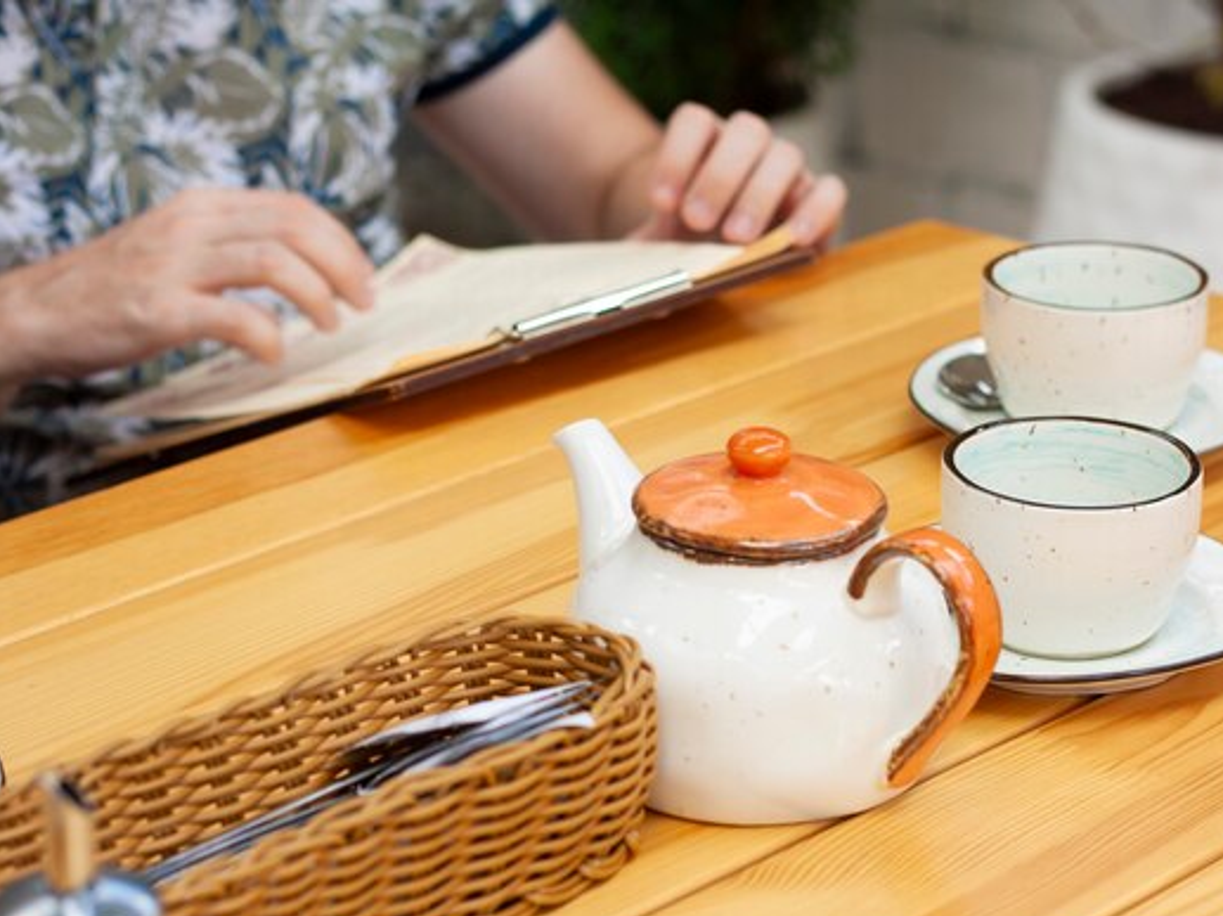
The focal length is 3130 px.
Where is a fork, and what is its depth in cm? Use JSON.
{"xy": [405, 758], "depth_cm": 101.7}
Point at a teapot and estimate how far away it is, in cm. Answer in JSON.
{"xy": [777, 623], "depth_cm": 102.1}
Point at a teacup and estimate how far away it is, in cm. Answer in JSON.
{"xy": [1075, 526], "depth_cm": 109.8}
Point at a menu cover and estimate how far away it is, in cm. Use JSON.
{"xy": [448, 327], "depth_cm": 149.0}
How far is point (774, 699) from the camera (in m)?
1.021
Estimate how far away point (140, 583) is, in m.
1.255
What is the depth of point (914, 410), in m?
1.402
